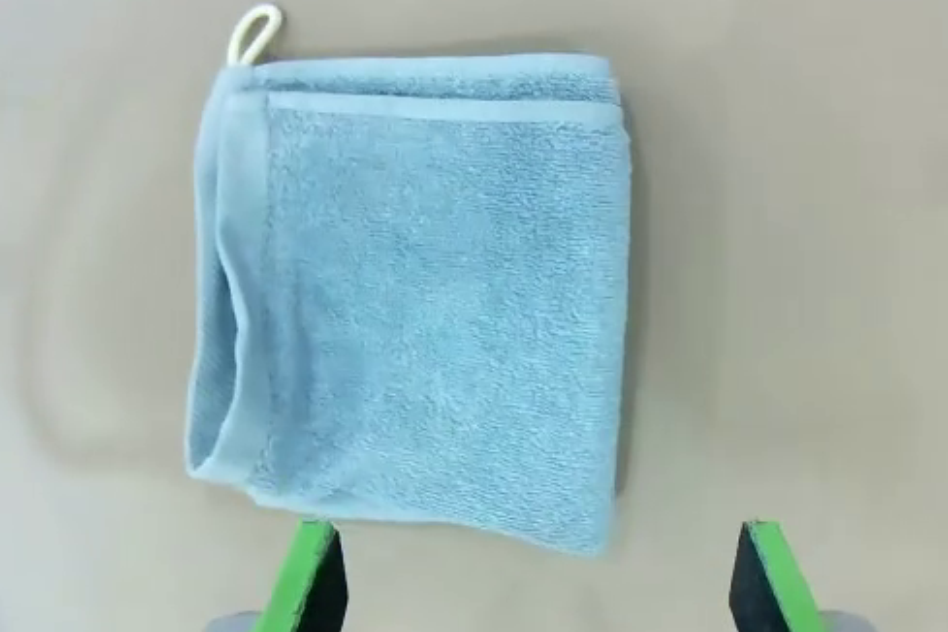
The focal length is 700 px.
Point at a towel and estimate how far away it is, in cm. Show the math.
Location: (413, 229)
Endpoints: (402, 519), (415, 58)
Span in pixels = sqrt((415 - 402)^2 + (519 - 58)^2) = 461 px
Real span ≈ 18.7 cm
Depth = focal length * real span / span in pixels = 700 * 18.7 / 461 = 28.4 cm
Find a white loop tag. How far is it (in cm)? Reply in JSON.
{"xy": [258, 12], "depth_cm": 26.2}
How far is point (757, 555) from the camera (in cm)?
12.6
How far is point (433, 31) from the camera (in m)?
0.251
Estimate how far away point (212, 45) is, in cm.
27.3
